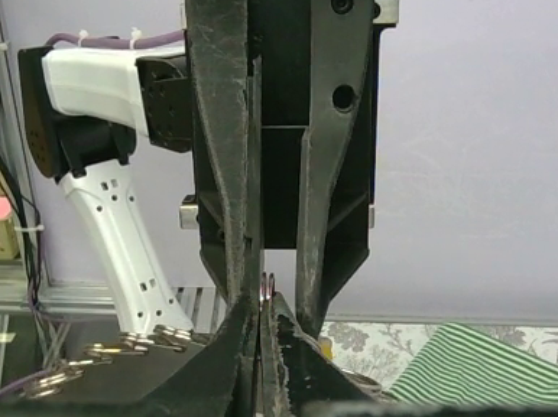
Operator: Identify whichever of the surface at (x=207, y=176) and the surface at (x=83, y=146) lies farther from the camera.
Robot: the surface at (x=83, y=146)
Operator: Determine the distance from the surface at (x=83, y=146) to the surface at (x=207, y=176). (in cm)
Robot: 34.9 cm
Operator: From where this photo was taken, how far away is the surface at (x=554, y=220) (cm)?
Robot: 84.8 cm
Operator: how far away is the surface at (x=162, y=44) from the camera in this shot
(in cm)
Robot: 42.3 cm
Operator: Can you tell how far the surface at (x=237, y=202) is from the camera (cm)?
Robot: 17.1 cm
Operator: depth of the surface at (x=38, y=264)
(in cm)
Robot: 84.9 cm
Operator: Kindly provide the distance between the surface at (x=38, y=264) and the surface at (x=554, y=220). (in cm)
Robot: 78.0 cm
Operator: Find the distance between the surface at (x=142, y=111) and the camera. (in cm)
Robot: 38.4 cm
